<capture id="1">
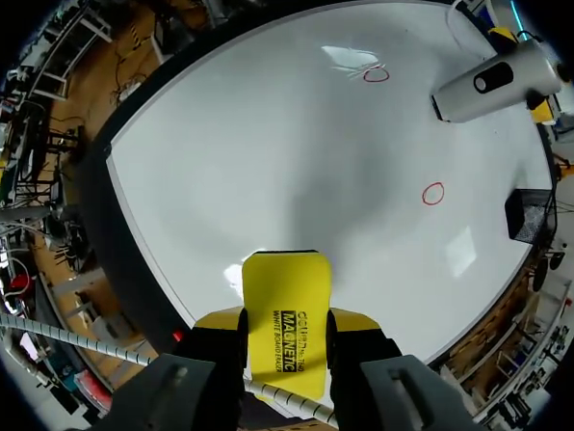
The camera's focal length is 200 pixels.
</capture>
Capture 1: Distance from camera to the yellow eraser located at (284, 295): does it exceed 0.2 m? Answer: no
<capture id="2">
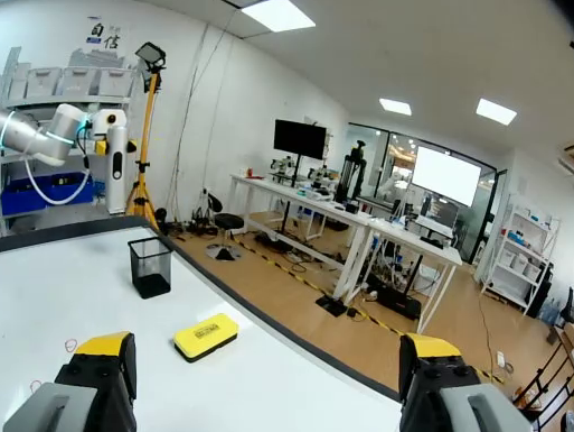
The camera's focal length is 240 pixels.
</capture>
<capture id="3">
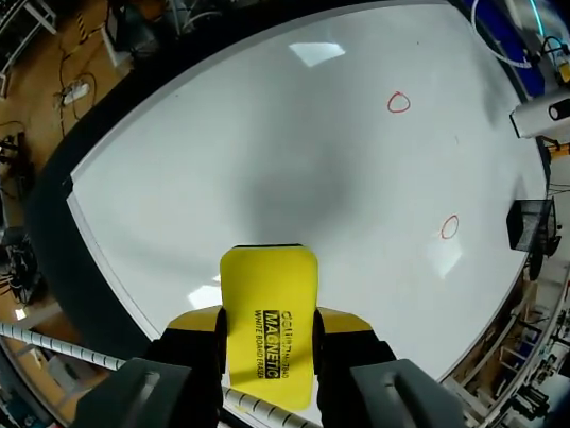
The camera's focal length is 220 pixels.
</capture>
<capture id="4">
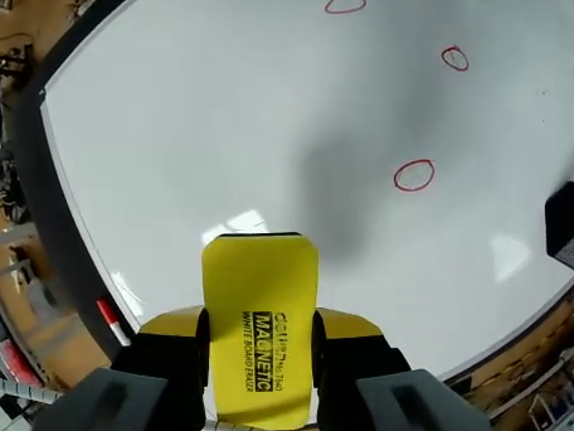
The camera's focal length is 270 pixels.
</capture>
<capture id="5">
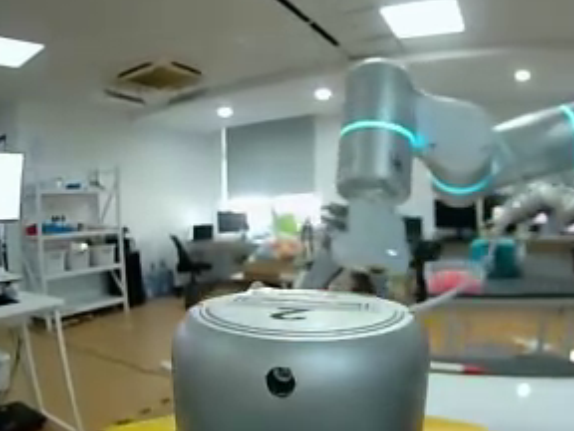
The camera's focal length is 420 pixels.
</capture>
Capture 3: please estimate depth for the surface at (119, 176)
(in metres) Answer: About 0.182 m.
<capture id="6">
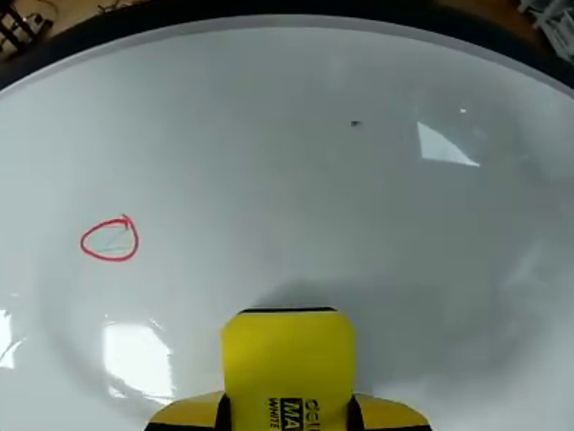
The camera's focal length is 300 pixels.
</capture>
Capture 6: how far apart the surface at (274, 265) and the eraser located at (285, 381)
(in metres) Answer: Around 0.060 m, point to point.
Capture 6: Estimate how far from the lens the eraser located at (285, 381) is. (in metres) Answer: It's roughly 0.089 m from the lens.
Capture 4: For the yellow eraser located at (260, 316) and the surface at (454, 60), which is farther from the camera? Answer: the surface at (454, 60)
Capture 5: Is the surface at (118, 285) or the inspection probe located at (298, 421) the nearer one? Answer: Going with the inspection probe located at (298, 421).
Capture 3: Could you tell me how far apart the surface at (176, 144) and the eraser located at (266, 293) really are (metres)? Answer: approx 0.167 m
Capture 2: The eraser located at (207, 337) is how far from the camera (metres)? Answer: Approximately 0.319 m.
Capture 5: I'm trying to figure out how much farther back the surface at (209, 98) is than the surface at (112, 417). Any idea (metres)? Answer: Approximately 2.790 m.
